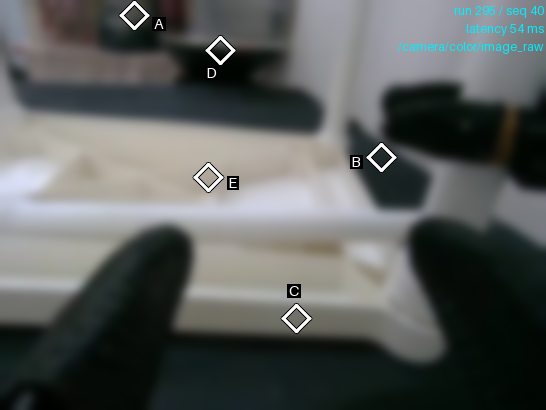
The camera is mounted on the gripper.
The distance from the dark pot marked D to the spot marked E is 58 cm.
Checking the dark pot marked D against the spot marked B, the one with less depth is the spot marked B.
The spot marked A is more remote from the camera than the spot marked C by 83 cm.
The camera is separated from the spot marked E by 38 cm.
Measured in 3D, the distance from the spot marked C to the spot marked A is 112 cm.
